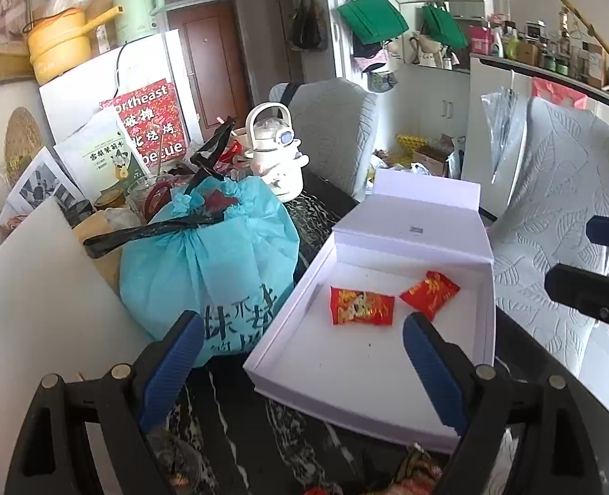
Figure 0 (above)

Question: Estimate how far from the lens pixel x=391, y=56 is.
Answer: 1.624 meters

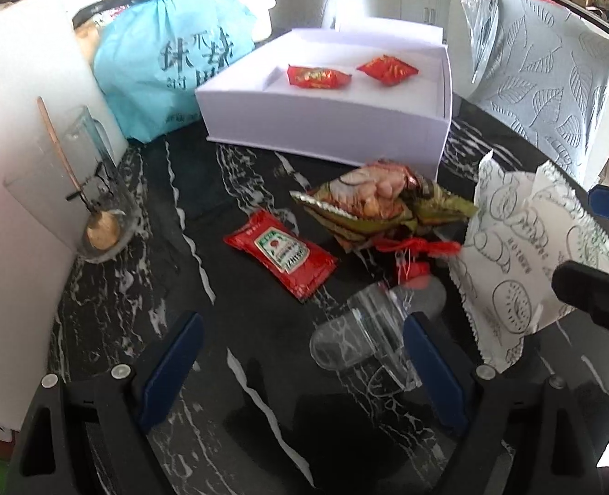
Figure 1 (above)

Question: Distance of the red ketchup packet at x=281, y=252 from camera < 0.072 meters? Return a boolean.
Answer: False

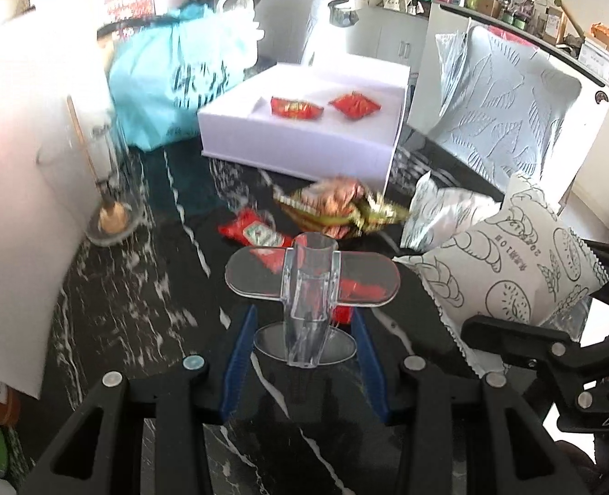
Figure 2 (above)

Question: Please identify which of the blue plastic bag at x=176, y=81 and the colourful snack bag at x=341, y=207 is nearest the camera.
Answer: The colourful snack bag

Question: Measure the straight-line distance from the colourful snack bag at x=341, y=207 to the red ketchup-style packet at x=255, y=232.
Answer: 0.077 meters

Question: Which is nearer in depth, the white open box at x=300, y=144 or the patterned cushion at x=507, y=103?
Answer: The white open box

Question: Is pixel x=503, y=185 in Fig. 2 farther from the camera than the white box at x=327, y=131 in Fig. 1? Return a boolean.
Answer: True

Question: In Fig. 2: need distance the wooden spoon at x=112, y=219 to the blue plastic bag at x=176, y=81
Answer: 0.173 meters

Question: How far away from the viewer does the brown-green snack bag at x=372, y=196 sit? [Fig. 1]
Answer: 0.147 meters

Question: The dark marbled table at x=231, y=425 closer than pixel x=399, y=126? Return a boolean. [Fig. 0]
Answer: True

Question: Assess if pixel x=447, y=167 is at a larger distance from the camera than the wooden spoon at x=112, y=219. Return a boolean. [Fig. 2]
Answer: True

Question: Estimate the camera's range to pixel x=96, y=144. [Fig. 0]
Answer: 0.483 meters

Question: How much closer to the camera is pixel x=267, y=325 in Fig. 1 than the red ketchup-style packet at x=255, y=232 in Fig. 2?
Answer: 0.080 meters

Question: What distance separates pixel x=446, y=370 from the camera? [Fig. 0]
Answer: 0.074 meters

